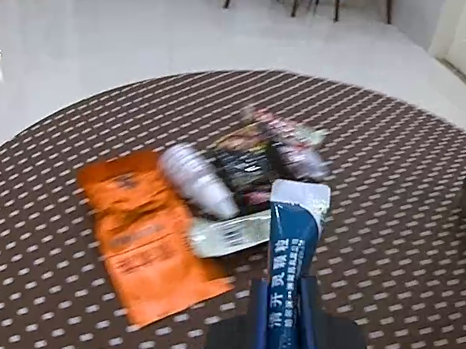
Question: To stop the orange packet @ <144, 238> from being pushed sideways into the blue sachet @ <292, 238>, which side of the orange packet @ <144, 238> should a stopper go on, left or right, as the camera sees it?
Answer: right

Question: In this frame rotated by 180 degrees, is the blue sachet @ <292, 238> to the right or left of the white bottle @ <195, 181>?
Answer: left

Question: If a sensor reports each object's distance from the lens in meters, which reading would be lower, the blue sachet @ <292, 238> or the orange packet @ <144, 238>?
Answer: the blue sachet

Question: Would the lens need a longer focus distance for the blue sachet @ <292, 238> than for the white bottle @ <195, 181>?
Answer: no

Question: If I drag the orange packet @ <144, 238> straight toward the pale green packet @ <226, 238>, which way does it move in the image, left or right?
Answer: right

